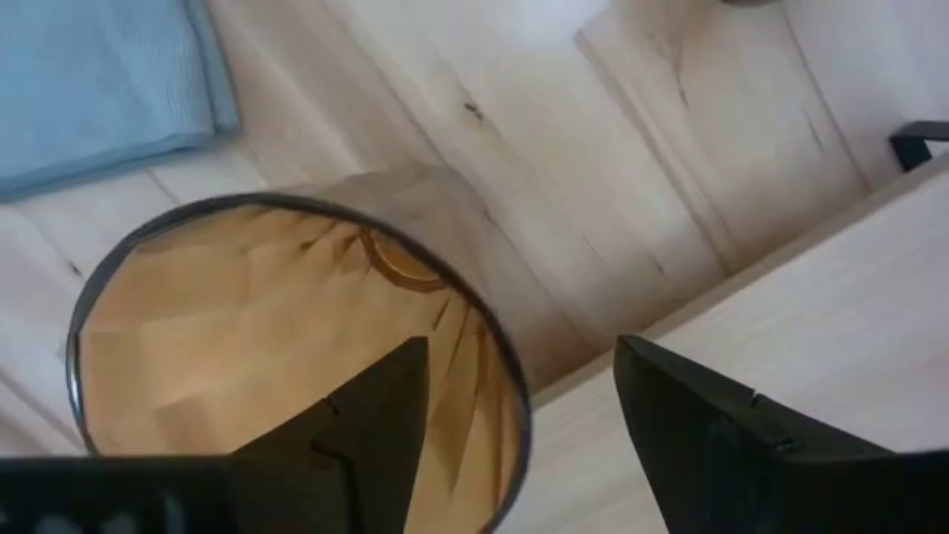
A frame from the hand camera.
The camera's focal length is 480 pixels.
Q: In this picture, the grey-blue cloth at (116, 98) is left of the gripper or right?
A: Left
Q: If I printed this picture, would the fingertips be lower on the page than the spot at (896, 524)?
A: No
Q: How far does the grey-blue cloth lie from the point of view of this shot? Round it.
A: Approx. 21 cm
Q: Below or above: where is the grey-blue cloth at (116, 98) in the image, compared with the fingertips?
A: Above
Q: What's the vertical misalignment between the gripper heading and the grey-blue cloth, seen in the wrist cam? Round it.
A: 5 cm up
